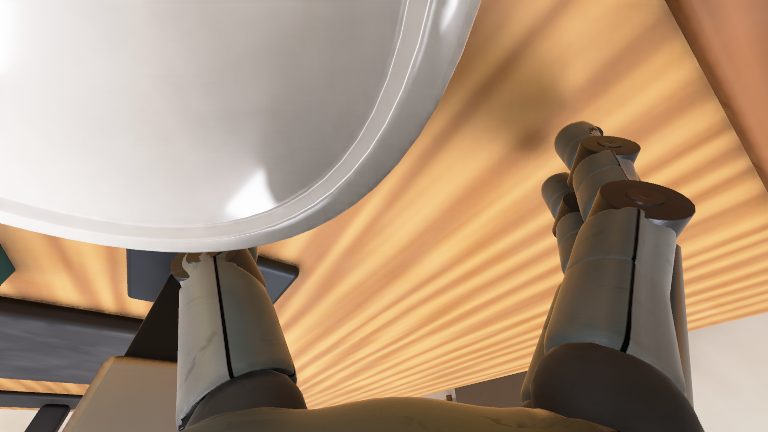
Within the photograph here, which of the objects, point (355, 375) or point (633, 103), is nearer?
point (633, 103)

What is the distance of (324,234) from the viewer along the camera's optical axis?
0.667 ft

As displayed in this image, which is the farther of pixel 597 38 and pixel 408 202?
pixel 408 202

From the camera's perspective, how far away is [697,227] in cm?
20.7

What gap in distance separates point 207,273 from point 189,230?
28 mm

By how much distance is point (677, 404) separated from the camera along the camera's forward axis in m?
0.033

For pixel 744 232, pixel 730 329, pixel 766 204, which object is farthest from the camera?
pixel 730 329

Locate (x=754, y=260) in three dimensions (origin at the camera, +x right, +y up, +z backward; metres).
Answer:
(0.336, -0.040, -0.246)

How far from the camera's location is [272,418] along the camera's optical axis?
3.9cm

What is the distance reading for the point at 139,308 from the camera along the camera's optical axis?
0.292 m

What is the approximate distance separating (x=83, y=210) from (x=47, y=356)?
50.1cm

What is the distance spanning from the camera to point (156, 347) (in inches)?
6.90

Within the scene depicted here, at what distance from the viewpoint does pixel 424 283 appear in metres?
0.264

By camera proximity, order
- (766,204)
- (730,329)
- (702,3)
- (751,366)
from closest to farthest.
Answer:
(702,3) → (766,204) → (751,366) → (730,329)

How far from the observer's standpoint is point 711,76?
0.119 meters

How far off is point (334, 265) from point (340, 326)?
146 mm

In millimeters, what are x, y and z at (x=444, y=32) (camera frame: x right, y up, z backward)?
(6, 18, -27)

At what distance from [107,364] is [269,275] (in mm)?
100

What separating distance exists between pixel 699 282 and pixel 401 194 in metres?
0.336

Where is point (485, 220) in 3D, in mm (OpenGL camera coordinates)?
(73, -3, -196)

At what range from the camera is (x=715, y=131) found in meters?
0.145

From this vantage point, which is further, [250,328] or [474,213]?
[474,213]

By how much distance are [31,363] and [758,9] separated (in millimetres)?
708
